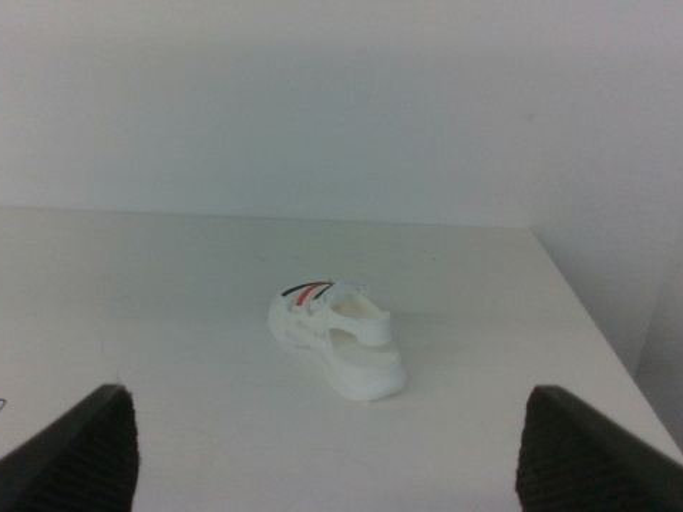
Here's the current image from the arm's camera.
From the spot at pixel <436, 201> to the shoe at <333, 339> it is 11 inches.
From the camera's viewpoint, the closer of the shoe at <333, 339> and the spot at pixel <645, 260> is the shoe at <333, 339>.
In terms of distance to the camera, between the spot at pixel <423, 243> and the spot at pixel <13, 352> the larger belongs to the spot at pixel <423, 243>.
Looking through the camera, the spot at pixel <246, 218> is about 25 inches away.
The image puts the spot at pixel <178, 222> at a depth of 24 inches.
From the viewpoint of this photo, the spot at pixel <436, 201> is 26 inches away.
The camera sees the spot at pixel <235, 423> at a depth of 15 inches.
